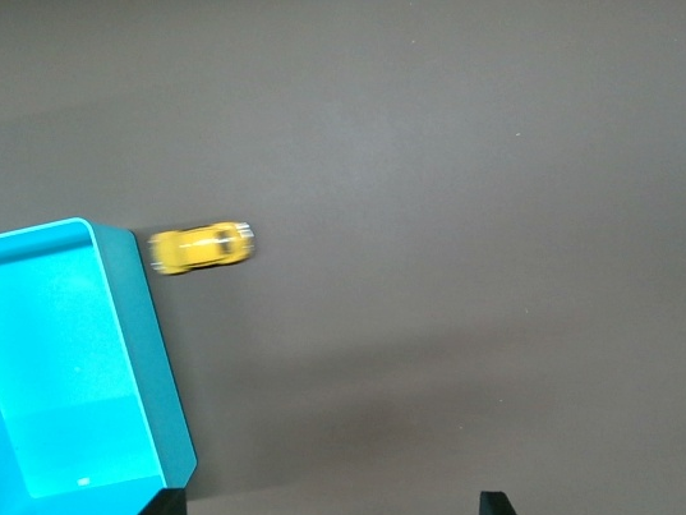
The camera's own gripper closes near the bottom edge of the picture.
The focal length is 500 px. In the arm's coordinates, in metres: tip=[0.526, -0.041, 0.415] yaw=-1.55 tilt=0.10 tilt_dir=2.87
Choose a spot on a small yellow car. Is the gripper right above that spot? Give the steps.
Small yellow car: pixel (219, 243)
Spot straight below the gripper: (368, 300)
Error right in the picture ≈ -0.164 m
Error up in the picture ≈ 0.070 m
Picture right, in the arm's axes = (cos(yaw), sin(yaw)) = (cos(-1.55), sin(-1.55)) = (0.021, -1.000)
Picture up, in the arm's axes = (-sin(yaw), cos(yaw)) = (1.000, 0.021)
Move = error right × picture right + error up × picture up = -0.164 × (0.021, -1.000) + 0.070 × (1.000, 0.021) = (0.067, 0.165) m
Goal = tip + move = (0.526, -0.041) + (0.067, 0.165) = (0.593, 0.124) m
Distance to move = √(0.067² + 0.165²) = 0.178 m
Lined up (within 0.02 m)? 0.178 ≥ 0.02, so no
